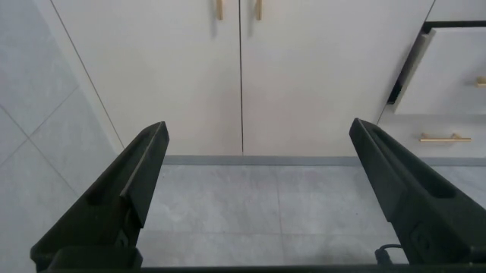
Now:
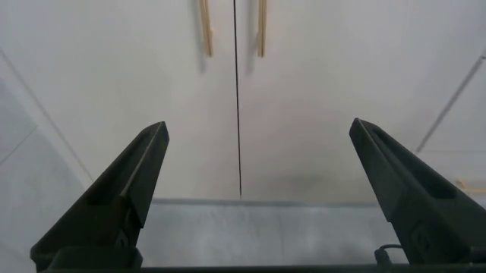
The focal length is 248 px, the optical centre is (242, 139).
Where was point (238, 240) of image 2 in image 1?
[240, 192]
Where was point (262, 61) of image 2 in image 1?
[261, 25]
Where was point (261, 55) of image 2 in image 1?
[259, 19]
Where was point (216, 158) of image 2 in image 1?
[222, 112]
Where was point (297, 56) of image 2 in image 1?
[285, 19]
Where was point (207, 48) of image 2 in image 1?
[218, 13]
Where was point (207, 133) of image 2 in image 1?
[216, 87]
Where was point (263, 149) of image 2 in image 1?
[261, 103]
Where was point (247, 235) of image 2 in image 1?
[248, 188]
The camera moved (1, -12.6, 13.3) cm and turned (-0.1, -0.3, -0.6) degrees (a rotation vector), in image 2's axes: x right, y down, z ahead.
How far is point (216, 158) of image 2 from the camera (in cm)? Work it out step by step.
Match in image 1: (222, 112)
Lens distortion: small
Corrected for the turn = (222, 112) rotated by (0.1, 0.3, 0.6) degrees = (224, 111)
Disparity in y = 111 - 158 = -47 px
Pixels from centre = 111 - 139 = -28 px
Depth = (focal length · move down - pixels from centre · move ahead) / disparity = (248 · (-12.6) - (-28) · 13.3) / (-47) = (-3124.8 - (-372.4)) / (-47) = -2752.4 / (-47) = 58.6 cm
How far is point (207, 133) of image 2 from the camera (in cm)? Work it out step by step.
Match in image 1: (216, 87)
Lens distortion: small
Corrected for the turn = (216, 87) rotated by (0.1, 0.3, 0.6) degrees = (218, 86)
Disparity in y = 86 - 133 = -47 px
Pixels from centre = 86 - 139 = -53 px
Depth = (focal length · move down - pixels from centre · move ahead) / disparity = (248 · (-12.6) - (-53) · 13.3) / (-47) = (-3124.8 - (-704.9)) / (-47) = -2419.9 / (-47) = 51.5 cm
